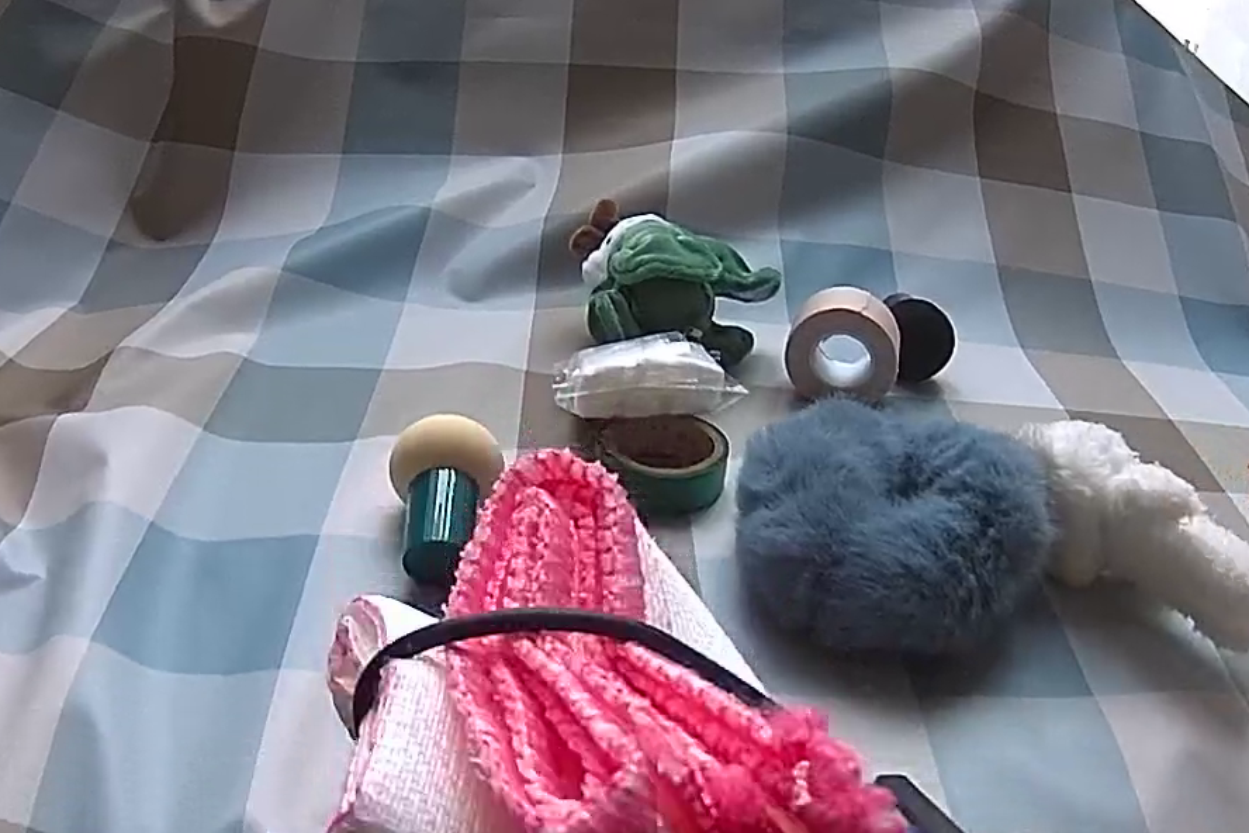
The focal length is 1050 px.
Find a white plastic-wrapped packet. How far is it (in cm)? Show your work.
Location: (660, 373)
Endpoints: (555, 379), (725, 372)
Apparent size = sqrt((725 - 555)**2 + (379 - 372)**2) = 170 px
Physical size ~ 6.0 cm
Distance = focal length * physical size / apparent size = 1050 * 6.0 / 170 = 37.1 cm
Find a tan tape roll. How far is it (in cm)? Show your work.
Location: (840, 310)
Endpoints: (787, 342), (899, 344)
Apparent size = sqrt((899 - 787)**2 + (344 - 342)**2) = 112 px
Physical size ~ 4.7 cm
Distance = focal length * physical size / apparent size = 1050 * 4.7 / 112 = 44.1 cm
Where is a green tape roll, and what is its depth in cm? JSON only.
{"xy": [667, 463], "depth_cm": 39.0}
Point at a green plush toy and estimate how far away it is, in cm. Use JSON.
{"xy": [651, 279], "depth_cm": 41.6}
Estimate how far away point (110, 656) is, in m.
0.274
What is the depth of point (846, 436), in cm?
33.2
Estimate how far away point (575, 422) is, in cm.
41.1
